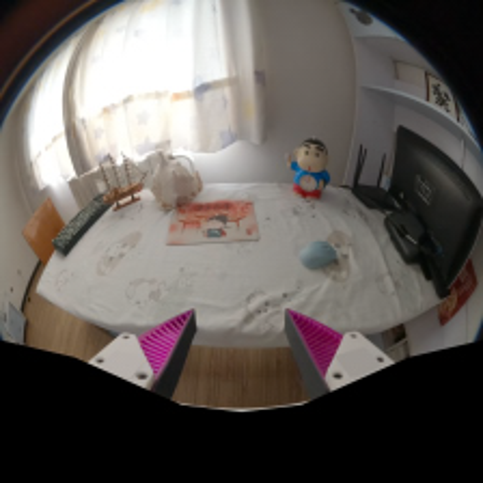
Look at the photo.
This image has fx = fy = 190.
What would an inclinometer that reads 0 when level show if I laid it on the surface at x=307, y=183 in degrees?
89
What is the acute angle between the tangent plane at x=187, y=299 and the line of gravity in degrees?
90
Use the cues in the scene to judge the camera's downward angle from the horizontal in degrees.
45
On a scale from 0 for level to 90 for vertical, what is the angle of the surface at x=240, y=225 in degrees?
0
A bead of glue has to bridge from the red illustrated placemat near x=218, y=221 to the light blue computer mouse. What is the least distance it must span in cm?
12.7
